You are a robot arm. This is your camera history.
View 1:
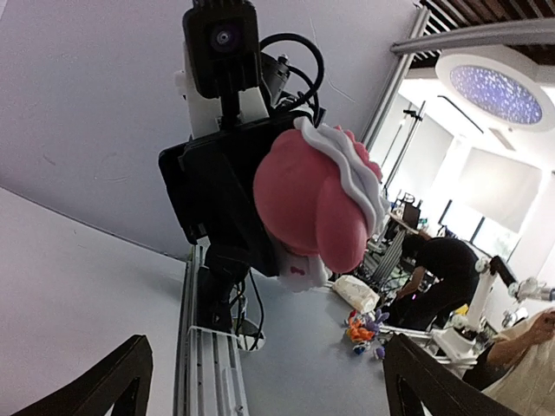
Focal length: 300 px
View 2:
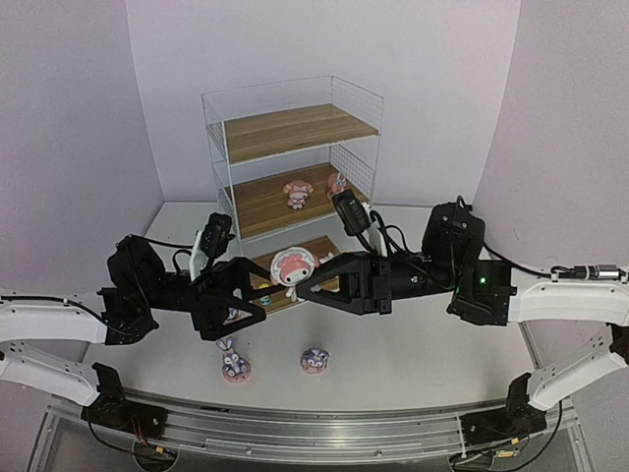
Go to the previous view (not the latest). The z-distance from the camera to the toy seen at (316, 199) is 8.3 centimeters.
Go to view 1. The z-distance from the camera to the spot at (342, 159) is 8.1 centimeters.
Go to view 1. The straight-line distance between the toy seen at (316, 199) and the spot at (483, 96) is 362.5 centimeters.
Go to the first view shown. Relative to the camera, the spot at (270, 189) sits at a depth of 8.9 centimeters.
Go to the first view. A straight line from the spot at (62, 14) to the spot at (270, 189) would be 80.3 centimeters long.
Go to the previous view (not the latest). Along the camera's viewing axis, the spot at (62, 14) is 50.1 centimeters out.
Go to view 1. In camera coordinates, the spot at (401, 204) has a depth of 323.8 centimeters.
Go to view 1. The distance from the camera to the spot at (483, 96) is 255.1 centimeters.
